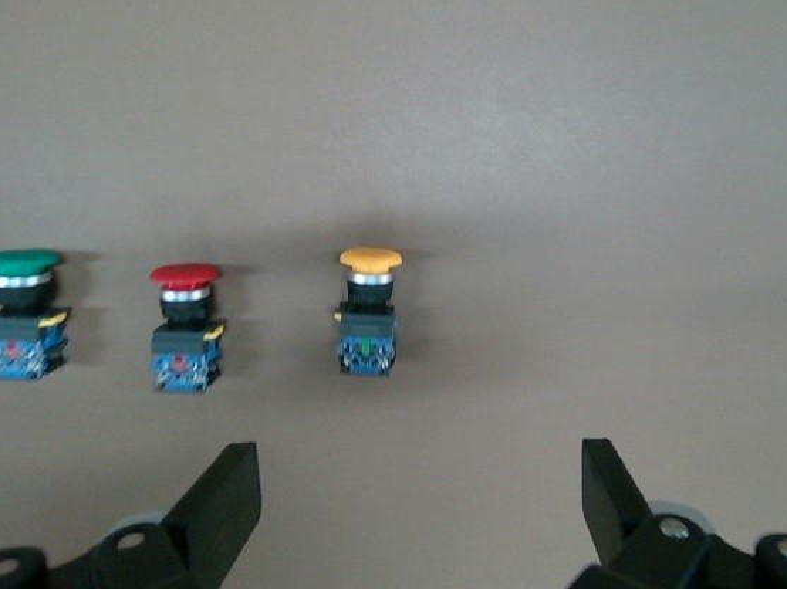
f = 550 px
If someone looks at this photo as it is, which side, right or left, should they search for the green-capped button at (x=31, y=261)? left
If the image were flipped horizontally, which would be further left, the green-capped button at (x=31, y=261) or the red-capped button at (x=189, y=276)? the red-capped button
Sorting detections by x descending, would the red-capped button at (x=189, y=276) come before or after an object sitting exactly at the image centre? after
